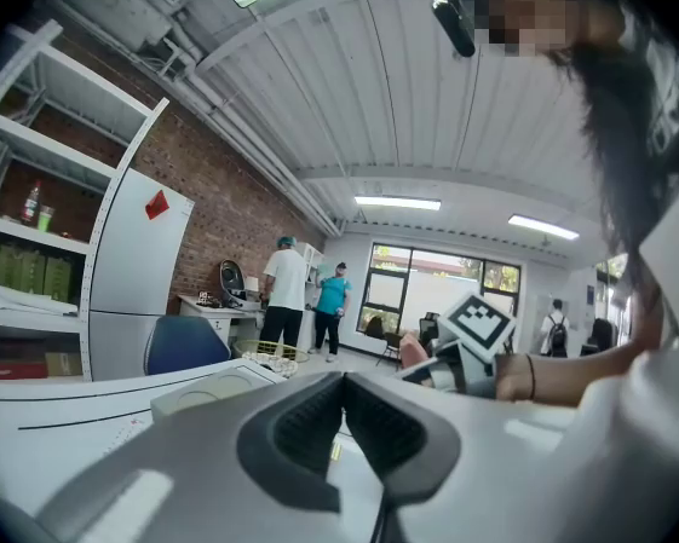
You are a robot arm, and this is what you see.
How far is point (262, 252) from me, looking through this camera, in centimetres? Around 272 cm.
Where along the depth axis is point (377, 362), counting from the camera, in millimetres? Its depth is about 3340 mm.
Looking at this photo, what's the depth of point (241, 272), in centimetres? I'd estimate 223 cm.
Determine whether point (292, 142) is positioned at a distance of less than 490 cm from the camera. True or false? true
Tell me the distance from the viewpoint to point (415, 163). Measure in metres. Somewhere near 2.14 m.
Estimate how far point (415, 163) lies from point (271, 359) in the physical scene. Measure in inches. Close to 109 in.
